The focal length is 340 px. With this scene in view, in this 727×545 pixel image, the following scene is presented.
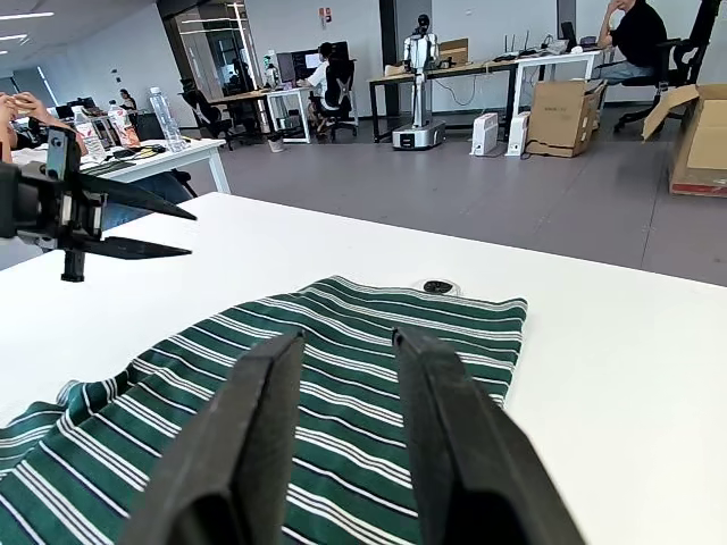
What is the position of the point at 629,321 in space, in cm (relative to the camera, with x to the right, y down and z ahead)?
(24.8, 2.5, 31.8)

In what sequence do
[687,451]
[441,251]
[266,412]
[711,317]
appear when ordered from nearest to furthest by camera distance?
[266,412] → [687,451] → [711,317] → [441,251]

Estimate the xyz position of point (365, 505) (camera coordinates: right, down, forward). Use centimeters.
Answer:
(0.3, 13.1, 21.5)

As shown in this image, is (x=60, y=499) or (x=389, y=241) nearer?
(x=60, y=499)

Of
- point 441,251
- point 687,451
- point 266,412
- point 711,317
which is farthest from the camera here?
point 441,251

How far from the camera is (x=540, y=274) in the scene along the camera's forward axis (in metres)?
0.40

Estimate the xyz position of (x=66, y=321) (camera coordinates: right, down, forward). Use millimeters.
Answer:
(-388, 36, 454)

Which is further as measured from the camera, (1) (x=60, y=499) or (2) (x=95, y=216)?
(2) (x=95, y=216)

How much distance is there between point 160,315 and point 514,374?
0.41 m

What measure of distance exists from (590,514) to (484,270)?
0.27 metres

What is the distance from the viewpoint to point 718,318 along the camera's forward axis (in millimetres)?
305

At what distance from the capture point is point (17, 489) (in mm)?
247

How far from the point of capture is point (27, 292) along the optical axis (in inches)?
21.21

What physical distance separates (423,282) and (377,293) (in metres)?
0.06

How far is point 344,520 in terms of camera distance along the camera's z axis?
209 millimetres

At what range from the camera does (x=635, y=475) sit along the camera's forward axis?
0.715ft

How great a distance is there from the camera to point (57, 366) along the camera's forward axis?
0.38m

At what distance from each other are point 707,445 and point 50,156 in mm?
550

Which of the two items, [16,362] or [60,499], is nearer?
[60,499]

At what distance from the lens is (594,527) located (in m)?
0.20

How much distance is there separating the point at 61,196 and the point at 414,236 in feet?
1.33

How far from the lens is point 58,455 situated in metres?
0.27

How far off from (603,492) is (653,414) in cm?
7.8
